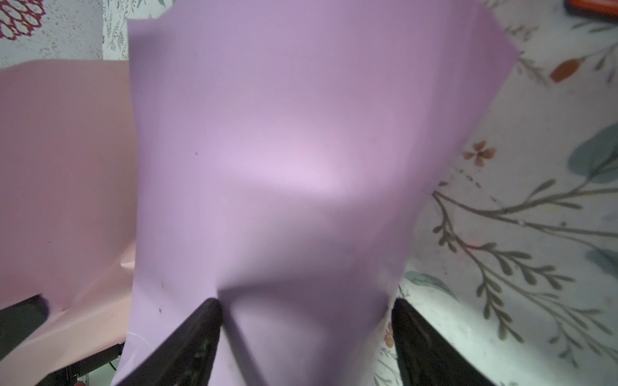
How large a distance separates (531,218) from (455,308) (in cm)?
5.0

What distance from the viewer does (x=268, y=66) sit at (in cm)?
6.7

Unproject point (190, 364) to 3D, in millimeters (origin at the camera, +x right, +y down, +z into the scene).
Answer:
(-39, 55, 72)

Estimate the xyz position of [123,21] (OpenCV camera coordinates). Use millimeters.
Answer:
(-328, -277, 382)

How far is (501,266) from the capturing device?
95 mm

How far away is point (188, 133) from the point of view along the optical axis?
82mm

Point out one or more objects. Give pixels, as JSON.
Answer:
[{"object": "paper", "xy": [284, 150]}]

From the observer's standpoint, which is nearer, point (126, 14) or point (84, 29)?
point (126, 14)

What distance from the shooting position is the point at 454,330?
10.6 cm

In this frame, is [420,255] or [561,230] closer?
[561,230]

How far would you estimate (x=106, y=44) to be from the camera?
445 mm

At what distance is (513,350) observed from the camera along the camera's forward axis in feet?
0.307

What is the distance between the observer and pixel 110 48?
1.413 feet

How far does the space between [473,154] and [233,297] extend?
127 mm

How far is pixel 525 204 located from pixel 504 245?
18 millimetres

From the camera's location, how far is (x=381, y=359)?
5.01 inches

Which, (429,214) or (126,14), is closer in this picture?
(429,214)

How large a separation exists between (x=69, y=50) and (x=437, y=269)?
2.521 ft
